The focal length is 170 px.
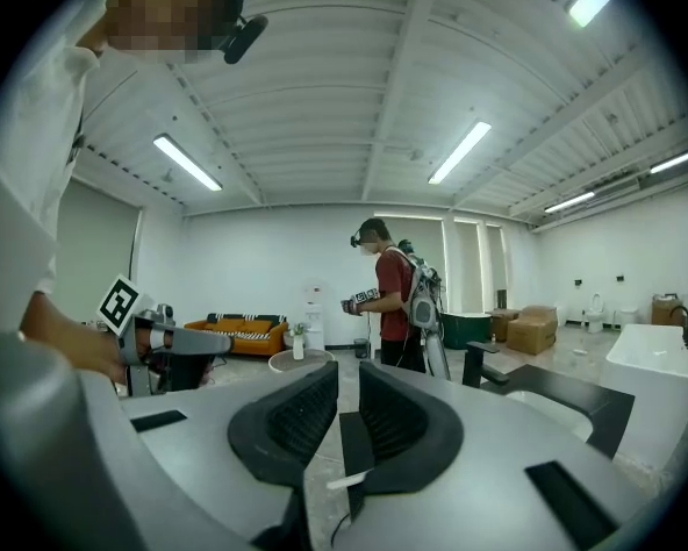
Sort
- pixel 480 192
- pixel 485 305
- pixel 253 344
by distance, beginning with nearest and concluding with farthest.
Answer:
pixel 253 344
pixel 480 192
pixel 485 305

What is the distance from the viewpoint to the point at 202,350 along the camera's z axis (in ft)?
0.551

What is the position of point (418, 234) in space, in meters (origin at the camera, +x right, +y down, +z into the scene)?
(1.621, -0.895, 3.567)

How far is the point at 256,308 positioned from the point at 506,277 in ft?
19.117

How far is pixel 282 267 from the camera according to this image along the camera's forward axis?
3.207 metres

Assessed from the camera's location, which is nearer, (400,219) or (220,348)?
(220,348)

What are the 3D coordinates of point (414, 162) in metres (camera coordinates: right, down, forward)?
(1.064, -1.723, 2.284)

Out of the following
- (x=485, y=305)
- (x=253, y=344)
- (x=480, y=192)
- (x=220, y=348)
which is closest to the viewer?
(x=220, y=348)

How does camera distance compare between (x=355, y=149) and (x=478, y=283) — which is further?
(x=478, y=283)

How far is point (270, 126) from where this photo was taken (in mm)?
1586

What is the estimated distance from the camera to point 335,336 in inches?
124.25

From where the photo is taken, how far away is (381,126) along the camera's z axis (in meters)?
1.477

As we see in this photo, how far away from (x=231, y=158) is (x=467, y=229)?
4.836 m

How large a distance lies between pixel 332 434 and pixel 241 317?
8.933ft

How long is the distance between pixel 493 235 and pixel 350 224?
11.954 feet

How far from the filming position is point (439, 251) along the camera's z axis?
141.23 inches

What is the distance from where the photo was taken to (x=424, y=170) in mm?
2452

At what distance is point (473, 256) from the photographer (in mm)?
3560

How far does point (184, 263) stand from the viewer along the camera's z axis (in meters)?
3.081

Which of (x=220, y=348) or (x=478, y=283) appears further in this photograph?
(x=478, y=283)

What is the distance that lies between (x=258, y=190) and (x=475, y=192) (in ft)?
13.114

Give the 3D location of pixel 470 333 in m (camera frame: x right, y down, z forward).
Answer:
(2.290, 1.048, 2.698)

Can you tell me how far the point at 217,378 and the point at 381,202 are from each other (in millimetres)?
3914
